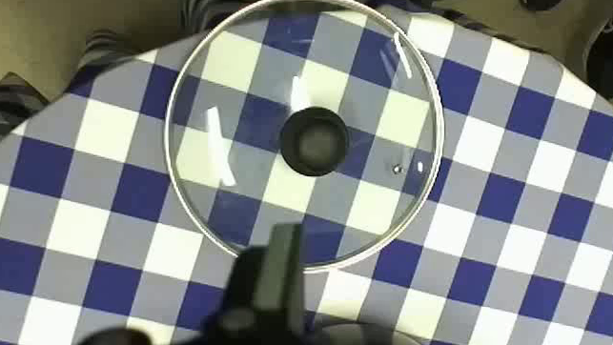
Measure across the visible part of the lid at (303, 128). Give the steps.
Actual size ≈ 24.4 cm
Endpoints: (171, 98), (438, 160)
Apparent size = sqrt((438 - 171)^2 + (160 - 98)^2) = 274 px
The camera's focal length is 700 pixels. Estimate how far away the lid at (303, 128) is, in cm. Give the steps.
Depth = focal length * actual size / apparent size = 700 * 24.4 / 274 = 62.3 cm
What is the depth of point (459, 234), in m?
0.673
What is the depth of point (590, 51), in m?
1.496
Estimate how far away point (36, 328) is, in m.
0.599
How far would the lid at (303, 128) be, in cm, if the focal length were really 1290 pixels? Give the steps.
Depth = focal length * actual size / apparent size = 1290 * 24.4 / 274 = 114.9 cm
